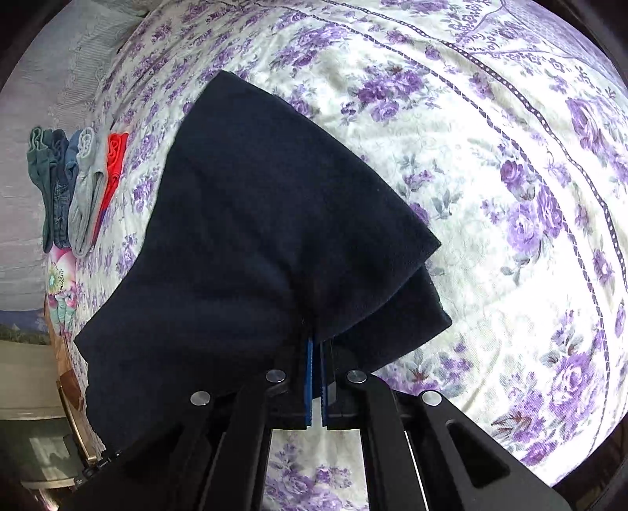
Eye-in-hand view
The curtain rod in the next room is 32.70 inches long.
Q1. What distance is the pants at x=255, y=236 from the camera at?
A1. approx. 0.154 meters

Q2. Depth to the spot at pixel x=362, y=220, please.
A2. approx. 0.126 meters

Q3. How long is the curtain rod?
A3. 32.70 inches

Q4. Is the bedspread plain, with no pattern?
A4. No, it has a floral pattern.

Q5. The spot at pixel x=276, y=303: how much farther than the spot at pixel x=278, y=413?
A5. approx. 0.082 meters

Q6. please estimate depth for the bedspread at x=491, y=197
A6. approx. 0.098 meters

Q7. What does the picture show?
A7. A black gripper is holding a dark cloth item over a purple-flowered bedspread, with several folded garments lined up at the left.

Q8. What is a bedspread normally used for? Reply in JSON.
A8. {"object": "bedspread", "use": "covering a bed"}

